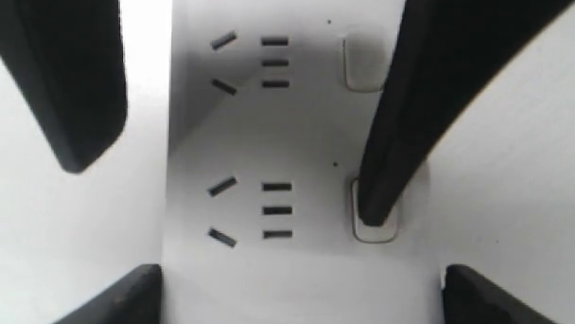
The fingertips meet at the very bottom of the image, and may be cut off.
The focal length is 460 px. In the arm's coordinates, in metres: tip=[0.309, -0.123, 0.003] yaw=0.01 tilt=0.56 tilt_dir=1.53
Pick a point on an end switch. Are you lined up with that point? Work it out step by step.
End switch: pixel (376, 230)
Spot straight below the gripper: (307, 317)
Offset right in the image ≈ 0.018 m
Offset up in the image ≈ 0.022 m
Image right, in the arm's axes = (cos(yaw), sin(yaw)) = (cos(0.01), sin(0.01)) = (1.000, 0.010)
Image up, in the arm's axes = (-sin(yaw), cos(yaw)) = (-0.010, 1.000)
Move = offset right × image right + offset up × image up = 0.018 × (1.000, 0.010) + 0.022 × (-0.010, 1.000) = (0.018, 0.022) m
Goal = tip + move = (0.309, -0.123) + (0.018, 0.022) = (0.327, -0.101) m
Length of the move = √(0.018² + 0.022²) = 0.028 m
Lined up (within 0.02 m)? 0.028 ≥ 0.02, so no
